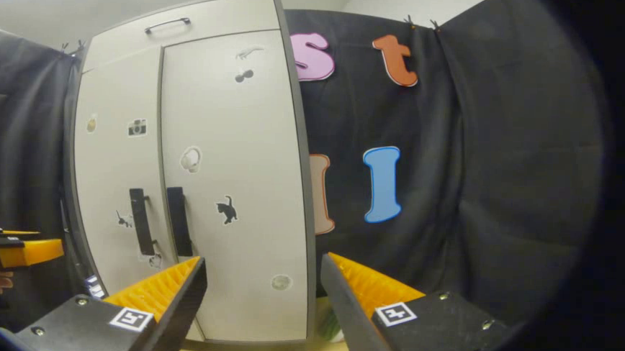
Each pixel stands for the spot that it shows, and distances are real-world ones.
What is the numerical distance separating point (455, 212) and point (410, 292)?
1.04 metres

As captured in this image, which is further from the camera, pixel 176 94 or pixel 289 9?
pixel 289 9

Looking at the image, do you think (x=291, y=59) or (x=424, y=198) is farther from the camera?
(x=424, y=198)

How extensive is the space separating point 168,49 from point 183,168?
11.77 inches

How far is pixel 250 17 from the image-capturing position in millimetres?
374

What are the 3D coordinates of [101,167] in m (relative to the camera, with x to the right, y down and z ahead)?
(-0.429, -0.011, 0.329)

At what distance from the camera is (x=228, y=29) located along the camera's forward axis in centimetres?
36.7

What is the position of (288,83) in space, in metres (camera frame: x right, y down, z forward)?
(-0.039, -0.194, 0.399)

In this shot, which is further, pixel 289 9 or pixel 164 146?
pixel 289 9

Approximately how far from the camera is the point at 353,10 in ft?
5.15

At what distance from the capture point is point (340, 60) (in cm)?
76.8

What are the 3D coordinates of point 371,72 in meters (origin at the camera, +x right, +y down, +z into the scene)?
(0.246, -0.438, 0.792)

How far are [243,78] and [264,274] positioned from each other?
0.44 meters

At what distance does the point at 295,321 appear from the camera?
1.457ft

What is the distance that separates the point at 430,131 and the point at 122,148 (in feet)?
3.35

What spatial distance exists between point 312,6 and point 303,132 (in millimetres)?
2186

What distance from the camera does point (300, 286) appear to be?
433mm

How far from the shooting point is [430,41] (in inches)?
32.88

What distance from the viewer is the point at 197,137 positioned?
37.4 centimetres

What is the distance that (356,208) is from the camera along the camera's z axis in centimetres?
84.2

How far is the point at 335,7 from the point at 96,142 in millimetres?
2426
